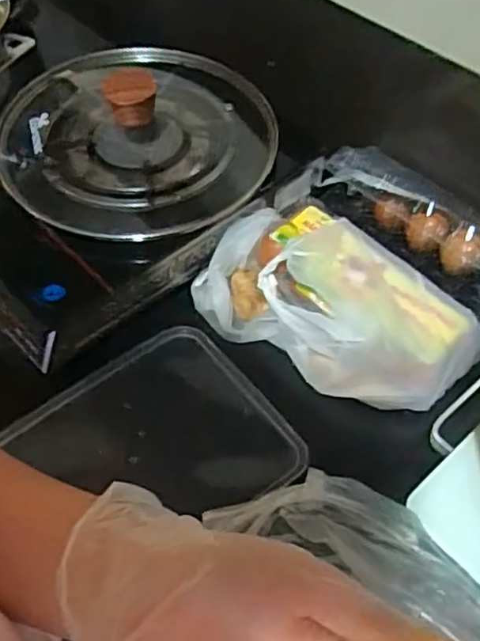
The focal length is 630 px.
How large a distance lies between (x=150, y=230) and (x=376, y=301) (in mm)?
219

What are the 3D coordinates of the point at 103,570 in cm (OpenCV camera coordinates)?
(-5.6, 10.4, 26.0)

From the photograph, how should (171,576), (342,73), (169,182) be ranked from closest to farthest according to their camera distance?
(171,576), (169,182), (342,73)

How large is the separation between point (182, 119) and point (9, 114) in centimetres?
18.5

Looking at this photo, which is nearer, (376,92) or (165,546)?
(165,546)

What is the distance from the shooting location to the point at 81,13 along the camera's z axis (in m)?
1.039

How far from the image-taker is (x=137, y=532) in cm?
27.0

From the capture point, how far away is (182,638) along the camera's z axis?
0.807ft

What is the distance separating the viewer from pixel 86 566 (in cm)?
26.2

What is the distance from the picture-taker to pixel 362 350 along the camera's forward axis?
562 millimetres

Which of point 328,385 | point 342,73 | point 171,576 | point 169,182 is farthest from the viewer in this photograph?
point 342,73

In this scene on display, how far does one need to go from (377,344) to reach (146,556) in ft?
1.133

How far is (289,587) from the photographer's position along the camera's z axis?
24.4 centimetres

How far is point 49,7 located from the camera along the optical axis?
1.069 meters

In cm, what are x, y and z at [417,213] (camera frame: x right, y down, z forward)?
(18.1, -10.9, 64.1)

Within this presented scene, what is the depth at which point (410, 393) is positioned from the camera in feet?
1.827

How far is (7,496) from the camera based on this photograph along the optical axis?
29.8 centimetres

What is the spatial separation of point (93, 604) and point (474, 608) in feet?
0.882

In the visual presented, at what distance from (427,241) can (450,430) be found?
0.708ft

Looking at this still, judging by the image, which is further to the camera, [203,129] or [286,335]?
[203,129]

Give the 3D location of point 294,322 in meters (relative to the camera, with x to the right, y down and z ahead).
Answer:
(0.052, 0.002, 0.595)

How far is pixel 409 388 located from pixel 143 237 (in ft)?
0.905

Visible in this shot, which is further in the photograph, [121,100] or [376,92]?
[376,92]
